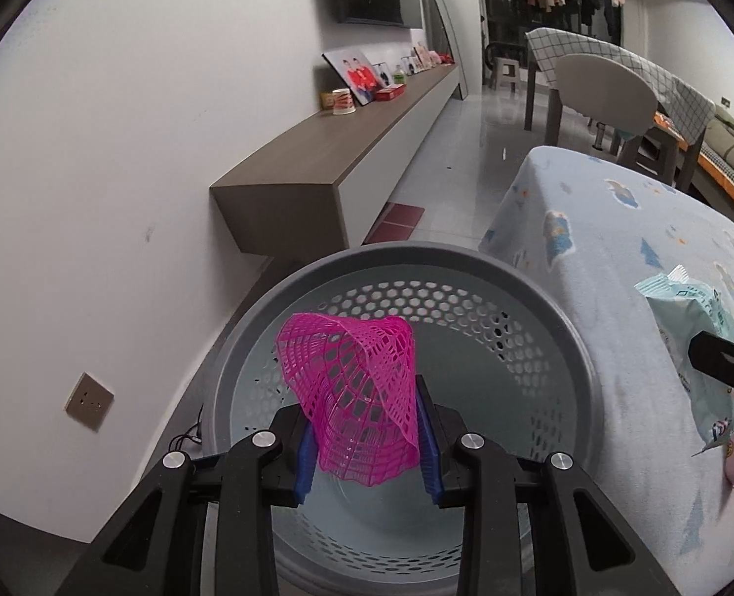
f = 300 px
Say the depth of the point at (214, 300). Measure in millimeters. 678 millimeters.
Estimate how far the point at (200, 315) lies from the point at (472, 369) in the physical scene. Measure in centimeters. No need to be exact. 61 centimeters.
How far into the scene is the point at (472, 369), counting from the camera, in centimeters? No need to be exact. 29 centimeters.
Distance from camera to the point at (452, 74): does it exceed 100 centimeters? Yes.
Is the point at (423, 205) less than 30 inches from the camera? No.
